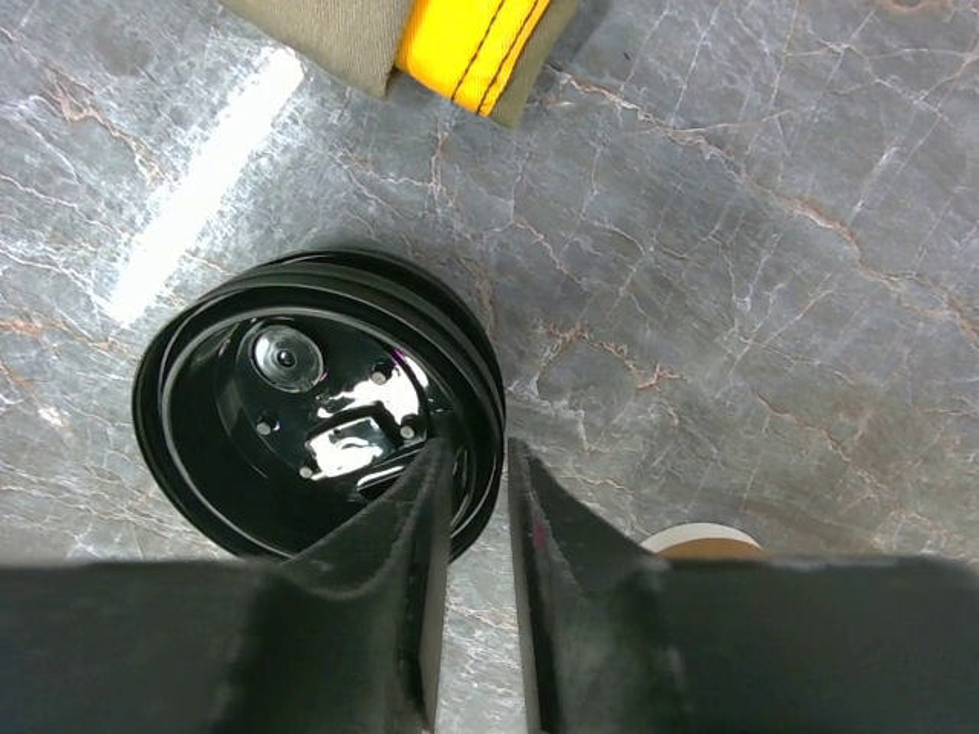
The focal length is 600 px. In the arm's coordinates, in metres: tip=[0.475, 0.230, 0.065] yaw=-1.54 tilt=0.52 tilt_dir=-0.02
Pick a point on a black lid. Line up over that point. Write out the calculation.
Black lid: at (306, 405)
Spot straight below the gripper: (479, 451)
Offset right in the picture ≈ -0.046 m
Offset up in the picture ≈ 0.007 m
Picture right, in the arm's axes = (cos(yaw), sin(yaw)) = (cos(-1.54), sin(-1.54)) = (0.031, -1.000)
Picture up, in the arm's axes = (-sin(yaw), cos(yaw)) = (1.000, 0.031)
Move = offset right × picture right + offset up × picture up = -0.046 × (0.031, -1.000) + 0.007 × (1.000, 0.031) = (0.006, 0.046) m
New position = tip + move = (0.475, 0.230) + (0.006, 0.046) = (0.481, 0.276) m
Length of the move = √(0.006² + 0.046²) = 0.046 m
Already lined up (within 0.02 m)? 0.046 ≥ 0.02, so no
